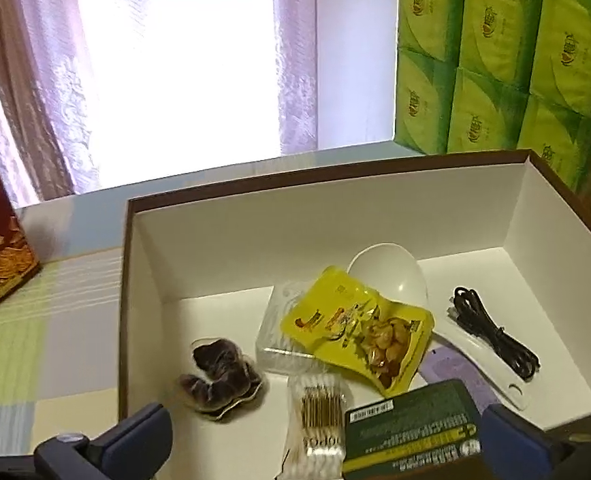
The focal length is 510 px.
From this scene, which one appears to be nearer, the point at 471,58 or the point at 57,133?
the point at 471,58

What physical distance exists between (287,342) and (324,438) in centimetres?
8.5

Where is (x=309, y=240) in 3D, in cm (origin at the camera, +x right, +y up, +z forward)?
(1.2, 0.0, 42.8)

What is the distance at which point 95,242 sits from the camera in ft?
1.685

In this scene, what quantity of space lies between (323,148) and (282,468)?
4.240ft

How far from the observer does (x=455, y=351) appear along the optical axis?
38.6 cm

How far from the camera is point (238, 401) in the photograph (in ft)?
1.135

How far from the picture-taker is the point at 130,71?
50.70 inches

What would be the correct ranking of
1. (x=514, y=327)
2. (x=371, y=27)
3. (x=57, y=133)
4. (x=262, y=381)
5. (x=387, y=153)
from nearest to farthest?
(x=262, y=381), (x=514, y=327), (x=387, y=153), (x=371, y=27), (x=57, y=133)

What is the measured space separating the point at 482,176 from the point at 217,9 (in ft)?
3.468

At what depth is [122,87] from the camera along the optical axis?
1.308m

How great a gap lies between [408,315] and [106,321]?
0.867ft

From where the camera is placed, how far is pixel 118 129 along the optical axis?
1378 mm

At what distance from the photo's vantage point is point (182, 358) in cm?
39.9

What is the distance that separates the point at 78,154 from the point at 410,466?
4.445ft

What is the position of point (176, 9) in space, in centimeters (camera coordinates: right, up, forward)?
(-31.7, 60.9, 121.2)

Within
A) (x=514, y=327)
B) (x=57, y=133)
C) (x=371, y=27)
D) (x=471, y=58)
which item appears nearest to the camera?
(x=514, y=327)

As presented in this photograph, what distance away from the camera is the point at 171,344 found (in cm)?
41.0

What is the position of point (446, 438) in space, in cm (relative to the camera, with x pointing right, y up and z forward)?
(9.0, -11.8, 27.7)

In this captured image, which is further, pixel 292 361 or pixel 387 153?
pixel 387 153

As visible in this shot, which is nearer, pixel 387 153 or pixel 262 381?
pixel 262 381

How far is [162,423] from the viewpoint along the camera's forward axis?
129 mm

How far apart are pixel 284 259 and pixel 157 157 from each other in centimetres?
114.5
